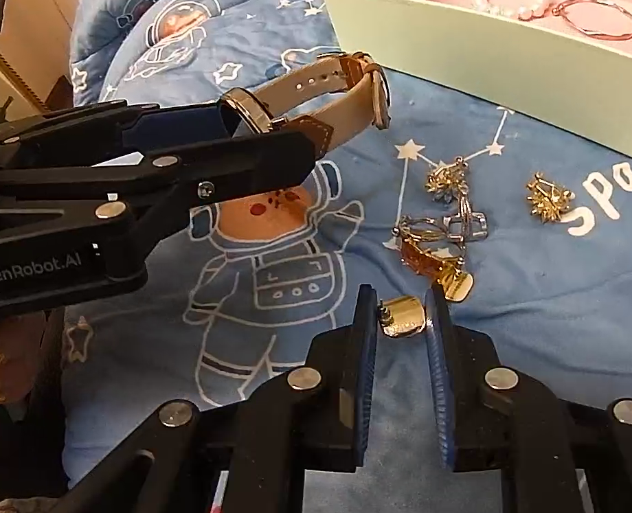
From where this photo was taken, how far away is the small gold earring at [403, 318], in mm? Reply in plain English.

Looking through the camera, the small gold earring at [403, 318] is about 127 mm away.

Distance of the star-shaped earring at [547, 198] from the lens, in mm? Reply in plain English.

The z-distance from the camera to the star-shaped earring at [547, 198] is 145 mm.

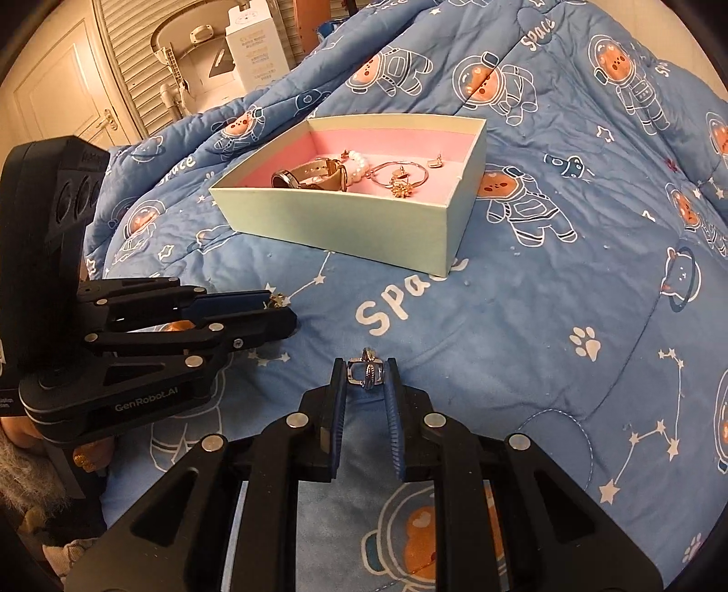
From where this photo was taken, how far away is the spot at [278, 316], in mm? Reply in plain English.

Looking through the camera, the spot at [278, 316] is about 144 mm away.

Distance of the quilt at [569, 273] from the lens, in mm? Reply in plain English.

The z-distance from the camera to the quilt at [569, 273] is 139 mm.

